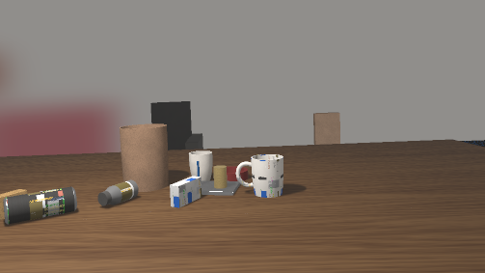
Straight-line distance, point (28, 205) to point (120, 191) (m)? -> 0.185
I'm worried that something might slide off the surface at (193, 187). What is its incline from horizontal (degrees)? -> 90
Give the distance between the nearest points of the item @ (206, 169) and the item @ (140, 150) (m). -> 0.057
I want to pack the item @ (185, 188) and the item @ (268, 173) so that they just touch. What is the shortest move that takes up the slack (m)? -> 0.083
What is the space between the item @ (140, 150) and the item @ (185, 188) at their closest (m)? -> 0.114
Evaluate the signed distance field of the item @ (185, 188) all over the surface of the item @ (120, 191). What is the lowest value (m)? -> 0.112
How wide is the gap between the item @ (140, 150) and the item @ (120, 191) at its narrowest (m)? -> 0.038
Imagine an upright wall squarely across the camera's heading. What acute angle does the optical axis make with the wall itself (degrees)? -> 82
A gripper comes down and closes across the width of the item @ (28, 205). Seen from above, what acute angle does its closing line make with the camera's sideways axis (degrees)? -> 56
